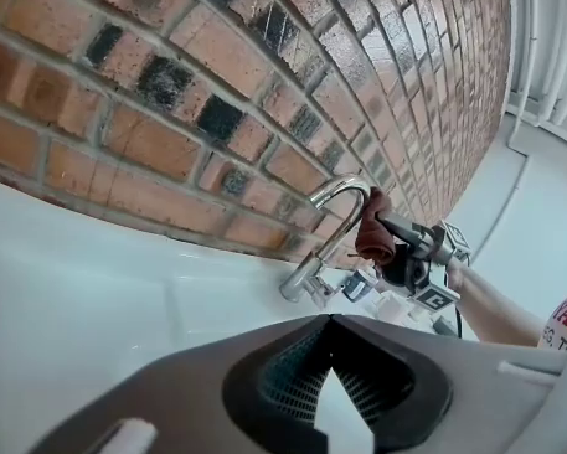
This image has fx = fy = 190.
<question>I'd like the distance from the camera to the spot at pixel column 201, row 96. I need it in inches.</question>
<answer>Approx. 6.9 inches</answer>
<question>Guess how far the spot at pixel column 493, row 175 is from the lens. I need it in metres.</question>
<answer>Approx. 0.841 metres</answer>
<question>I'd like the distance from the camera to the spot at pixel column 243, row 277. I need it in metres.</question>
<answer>Approx. 0.324 metres</answer>
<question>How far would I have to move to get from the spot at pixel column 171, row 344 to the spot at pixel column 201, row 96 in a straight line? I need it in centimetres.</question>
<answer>Approx. 28.0 centimetres</answer>
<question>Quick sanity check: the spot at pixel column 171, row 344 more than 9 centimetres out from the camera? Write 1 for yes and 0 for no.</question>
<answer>1</answer>
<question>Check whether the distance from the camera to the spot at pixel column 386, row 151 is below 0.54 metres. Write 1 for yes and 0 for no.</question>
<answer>1</answer>
